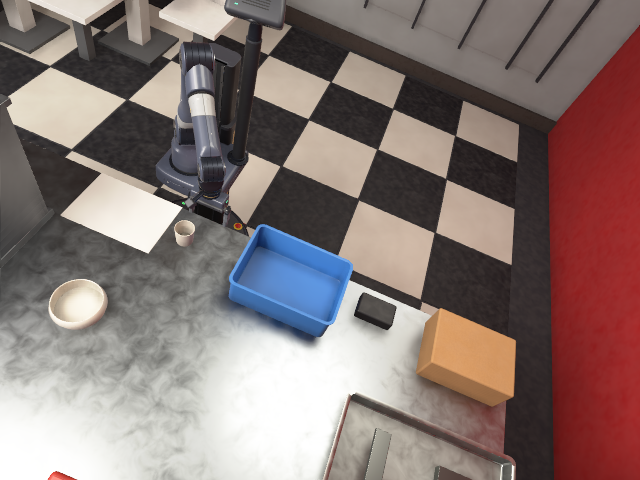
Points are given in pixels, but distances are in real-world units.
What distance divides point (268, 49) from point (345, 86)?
2.520 ft

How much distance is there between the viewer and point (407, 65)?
165.39 inches

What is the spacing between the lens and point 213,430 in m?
1.273

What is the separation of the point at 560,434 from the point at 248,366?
1962 mm

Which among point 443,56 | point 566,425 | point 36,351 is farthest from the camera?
point 443,56

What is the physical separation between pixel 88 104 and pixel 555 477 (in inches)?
143.64

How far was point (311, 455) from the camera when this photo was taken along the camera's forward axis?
1300mm

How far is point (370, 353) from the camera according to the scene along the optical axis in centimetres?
153.6

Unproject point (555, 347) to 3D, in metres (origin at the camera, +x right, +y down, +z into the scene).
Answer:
(1.492, 0.681, 2.762)

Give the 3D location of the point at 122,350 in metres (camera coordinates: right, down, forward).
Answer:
(-0.605, 0.339, 1.336)

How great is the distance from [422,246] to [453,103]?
6.059ft

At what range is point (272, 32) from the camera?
4.074 meters

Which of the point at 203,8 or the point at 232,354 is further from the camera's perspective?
the point at 203,8

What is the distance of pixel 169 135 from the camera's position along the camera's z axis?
9.907 feet

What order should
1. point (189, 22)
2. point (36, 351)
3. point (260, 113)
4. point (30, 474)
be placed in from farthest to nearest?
point (260, 113)
point (189, 22)
point (36, 351)
point (30, 474)

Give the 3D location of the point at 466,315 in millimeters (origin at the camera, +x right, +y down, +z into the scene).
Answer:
(932, 480, 2773)

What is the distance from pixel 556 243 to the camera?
128.69 inches

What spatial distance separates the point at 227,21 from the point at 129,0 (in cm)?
74.8

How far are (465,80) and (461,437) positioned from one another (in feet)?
11.991

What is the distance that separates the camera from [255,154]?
10.246 ft

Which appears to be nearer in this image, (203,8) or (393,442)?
(393,442)

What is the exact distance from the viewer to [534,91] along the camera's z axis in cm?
405.4

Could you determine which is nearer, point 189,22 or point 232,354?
point 232,354
